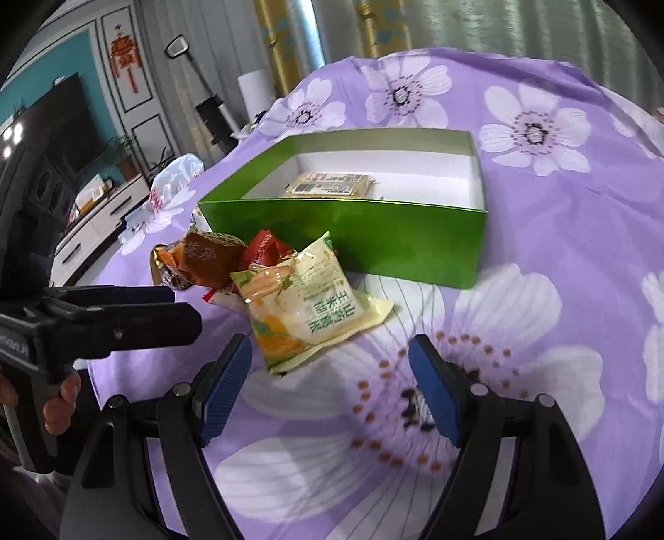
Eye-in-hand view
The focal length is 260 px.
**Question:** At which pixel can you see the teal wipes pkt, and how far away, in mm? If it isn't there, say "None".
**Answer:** None

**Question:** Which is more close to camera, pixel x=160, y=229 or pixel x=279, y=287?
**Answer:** pixel x=279, y=287

